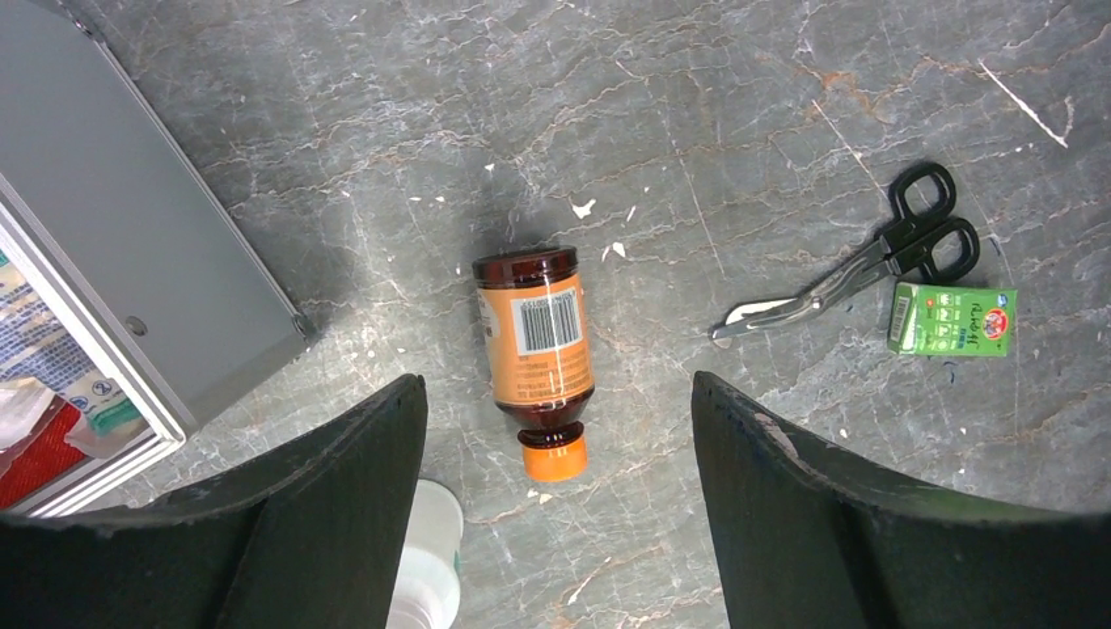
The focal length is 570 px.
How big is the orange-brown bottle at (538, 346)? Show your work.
Physical size ≈ 10.0 cm
Opposite edges: (523, 252), (561, 480)
Size in the image = sqrt((561 - 523)^2 + (480 - 252)^2) = 231 px
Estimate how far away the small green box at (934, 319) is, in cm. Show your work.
Physical size ≈ 6.1 cm
Opposite edges: (891, 317), (1014, 325)
Size in the image = sqrt((1014 - 891)^2 + (325 - 317)^2) = 123 px
Distance from the camera = focal length * physical size / size in the image = 570 * 6.1 / 123 = 28.3 cm
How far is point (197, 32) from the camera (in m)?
0.23
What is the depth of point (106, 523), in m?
0.05
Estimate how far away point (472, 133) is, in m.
0.25
